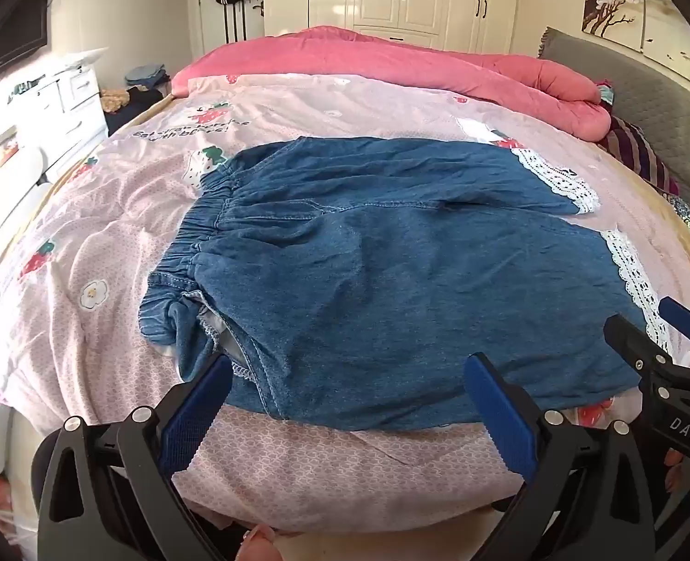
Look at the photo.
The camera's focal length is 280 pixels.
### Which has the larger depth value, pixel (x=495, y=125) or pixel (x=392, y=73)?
pixel (x=392, y=73)

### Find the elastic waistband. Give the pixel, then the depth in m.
(x=198, y=224), 0.209m

